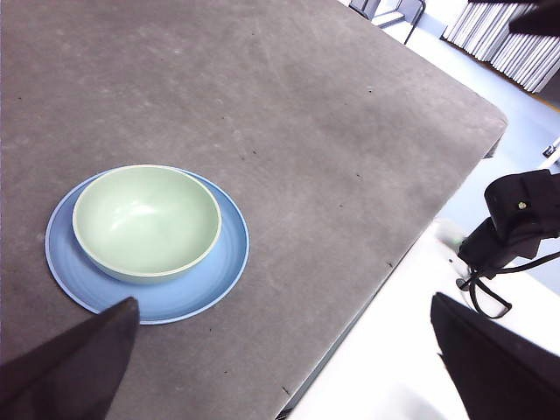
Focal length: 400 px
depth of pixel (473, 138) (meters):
0.81
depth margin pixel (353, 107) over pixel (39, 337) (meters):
0.40
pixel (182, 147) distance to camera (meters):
0.55
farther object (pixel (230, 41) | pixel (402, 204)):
pixel (230, 41)
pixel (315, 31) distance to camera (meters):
0.90
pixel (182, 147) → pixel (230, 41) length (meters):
0.33
